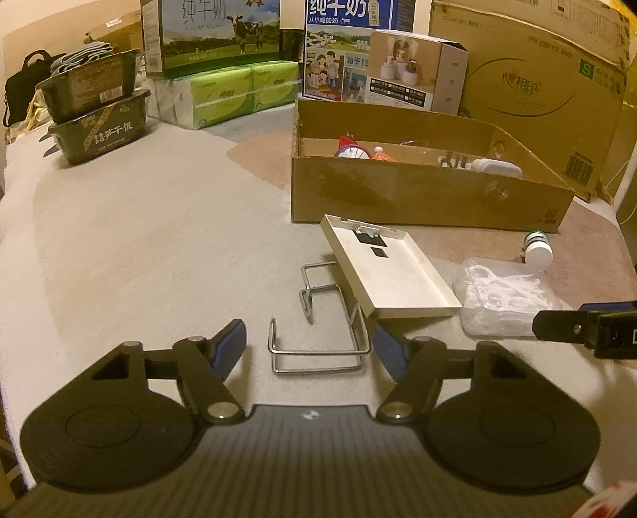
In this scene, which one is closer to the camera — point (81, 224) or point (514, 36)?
point (81, 224)

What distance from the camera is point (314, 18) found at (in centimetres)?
49.4

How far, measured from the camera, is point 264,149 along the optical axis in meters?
0.39

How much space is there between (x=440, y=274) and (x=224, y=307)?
0.17 meters

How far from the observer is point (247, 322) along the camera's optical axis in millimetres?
185

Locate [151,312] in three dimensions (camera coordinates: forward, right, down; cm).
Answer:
(18.4, -11.2, 4.2)

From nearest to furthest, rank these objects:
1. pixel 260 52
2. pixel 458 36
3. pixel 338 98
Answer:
pixel 458 36 < pixel 260 52 < pixel 338 98

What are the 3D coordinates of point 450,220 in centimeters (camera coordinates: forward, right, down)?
(26.5, 13.5, -3.1)

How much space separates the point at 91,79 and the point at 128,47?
864 mm

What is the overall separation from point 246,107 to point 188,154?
0.19 metres

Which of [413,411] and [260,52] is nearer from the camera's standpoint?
[413,411]

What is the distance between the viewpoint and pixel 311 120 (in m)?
0.40

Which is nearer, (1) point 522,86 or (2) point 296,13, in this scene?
(1) point 522,86

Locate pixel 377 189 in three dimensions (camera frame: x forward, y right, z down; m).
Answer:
(0.241, 0.055, -0.052)

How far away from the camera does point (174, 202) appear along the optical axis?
285mm

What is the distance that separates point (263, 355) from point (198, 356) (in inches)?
3.47

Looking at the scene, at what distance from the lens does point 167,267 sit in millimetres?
217

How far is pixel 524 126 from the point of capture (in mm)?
394

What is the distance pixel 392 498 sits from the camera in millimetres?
35

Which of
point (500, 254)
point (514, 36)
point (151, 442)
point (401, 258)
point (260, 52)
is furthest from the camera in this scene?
point (260, 52)

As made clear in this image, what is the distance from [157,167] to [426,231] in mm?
336

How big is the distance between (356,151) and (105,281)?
0.26 m

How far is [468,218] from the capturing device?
0.27 meters
